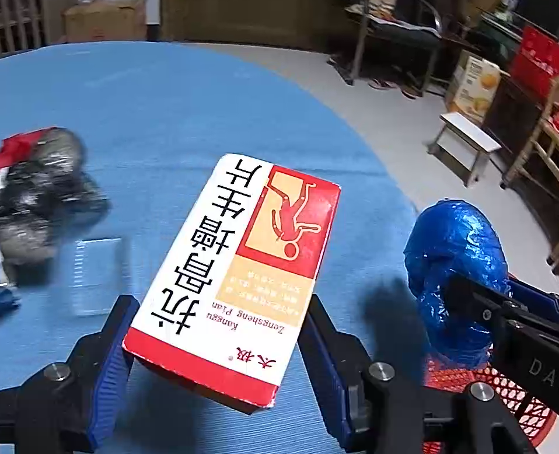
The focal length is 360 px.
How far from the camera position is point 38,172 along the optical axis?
21.5 centimetres

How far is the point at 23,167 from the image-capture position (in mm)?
212

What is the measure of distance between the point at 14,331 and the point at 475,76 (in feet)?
8.110

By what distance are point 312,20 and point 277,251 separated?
8.924ft

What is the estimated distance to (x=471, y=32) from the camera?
2.196 meters

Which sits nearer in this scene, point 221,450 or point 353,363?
point 353,363

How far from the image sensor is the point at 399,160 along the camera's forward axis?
159.7 centimetres

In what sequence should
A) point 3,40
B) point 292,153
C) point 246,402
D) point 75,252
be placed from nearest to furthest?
1. point 246,402
2. point 75,252
3. point 292,153
4. point 3,40

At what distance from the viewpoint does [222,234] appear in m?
0.104

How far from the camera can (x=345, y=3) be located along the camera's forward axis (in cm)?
218.3

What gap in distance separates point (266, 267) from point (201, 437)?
0.139 metres

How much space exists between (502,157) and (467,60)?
64.1cm

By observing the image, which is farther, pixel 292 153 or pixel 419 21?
pixel 419 21

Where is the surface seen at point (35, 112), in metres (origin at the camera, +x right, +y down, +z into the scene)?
(-0.315, -0.151, 0.372)

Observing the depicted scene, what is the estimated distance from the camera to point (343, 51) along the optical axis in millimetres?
2459

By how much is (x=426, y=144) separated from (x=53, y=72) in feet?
5.749

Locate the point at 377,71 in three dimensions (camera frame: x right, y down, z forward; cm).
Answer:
(76.0, -111.2, 238.9)

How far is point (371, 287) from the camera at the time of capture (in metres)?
0.273

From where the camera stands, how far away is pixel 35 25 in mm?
1411

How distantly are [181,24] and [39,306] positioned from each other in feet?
8.423

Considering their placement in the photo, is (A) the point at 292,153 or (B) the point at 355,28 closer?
(A) the point at 292,153

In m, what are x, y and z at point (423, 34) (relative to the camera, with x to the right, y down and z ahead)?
(0.931, -1.133, 1.837)

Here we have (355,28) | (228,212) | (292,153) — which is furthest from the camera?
(355,28)
